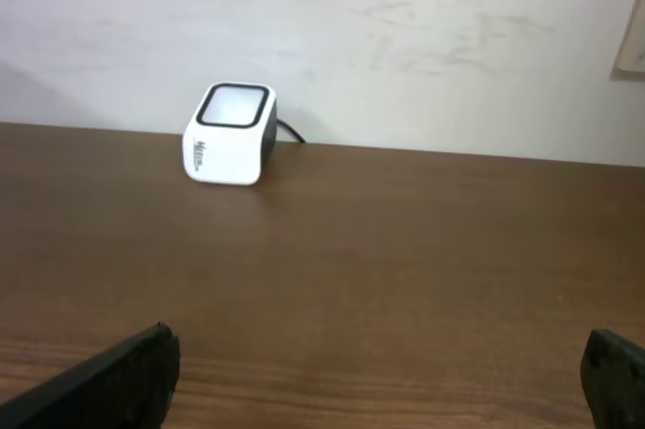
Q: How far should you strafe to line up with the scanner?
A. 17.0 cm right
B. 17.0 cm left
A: B
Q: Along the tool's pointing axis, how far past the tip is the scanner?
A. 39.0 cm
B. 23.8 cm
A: A
